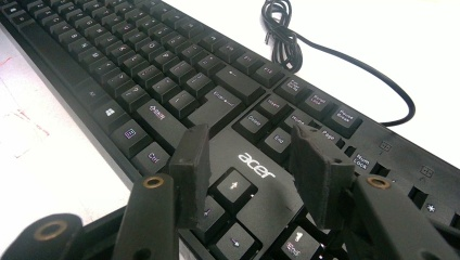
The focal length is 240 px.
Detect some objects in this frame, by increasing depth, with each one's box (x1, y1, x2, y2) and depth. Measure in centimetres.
- black computer keyboard: [0, 0, 460, 259], 16.8 cm
- black coiled cable: [261, 0, 416, 127], 25.3 cm

